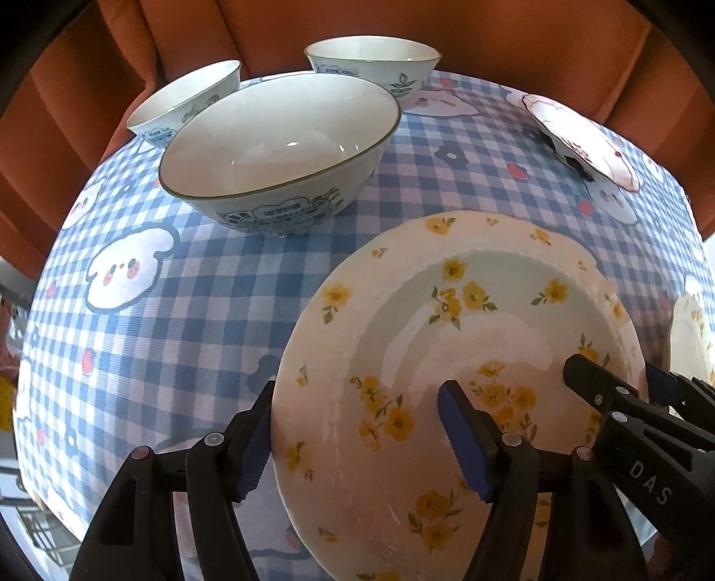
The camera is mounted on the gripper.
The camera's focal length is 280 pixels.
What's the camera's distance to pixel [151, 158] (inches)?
~8 inches

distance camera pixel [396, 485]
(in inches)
~4 inches

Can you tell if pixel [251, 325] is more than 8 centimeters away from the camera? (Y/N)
Y

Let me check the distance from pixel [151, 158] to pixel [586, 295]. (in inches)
~17 inches

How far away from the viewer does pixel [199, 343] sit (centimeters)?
~14 centimeters

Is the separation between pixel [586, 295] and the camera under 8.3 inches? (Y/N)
Y

